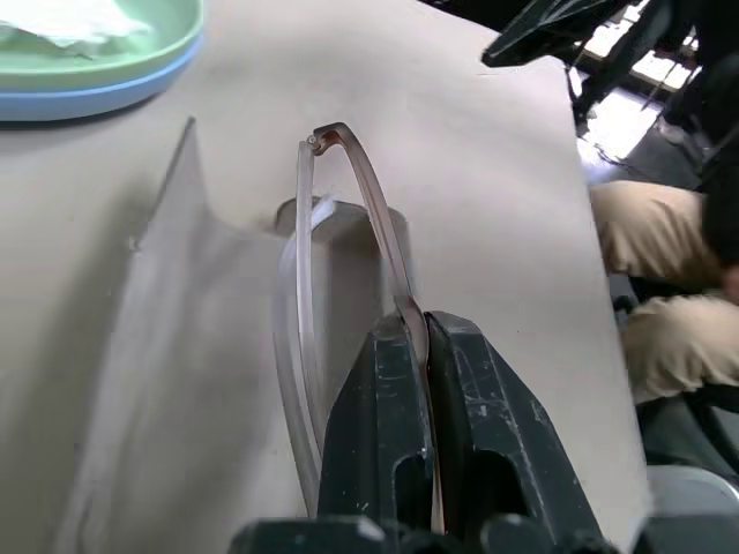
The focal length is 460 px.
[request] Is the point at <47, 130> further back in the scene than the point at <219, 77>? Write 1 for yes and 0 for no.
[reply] 0
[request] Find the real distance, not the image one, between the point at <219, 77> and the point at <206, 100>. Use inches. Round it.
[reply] 1 inch
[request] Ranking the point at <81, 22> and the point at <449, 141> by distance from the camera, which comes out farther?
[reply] The point at <449, 141>
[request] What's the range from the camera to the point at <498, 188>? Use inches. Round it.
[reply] 11 inches
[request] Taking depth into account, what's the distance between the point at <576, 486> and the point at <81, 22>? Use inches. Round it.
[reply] 11 inches
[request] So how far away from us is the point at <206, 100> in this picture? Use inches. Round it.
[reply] 9 inches
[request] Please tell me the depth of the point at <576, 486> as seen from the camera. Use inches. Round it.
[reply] 2 inches
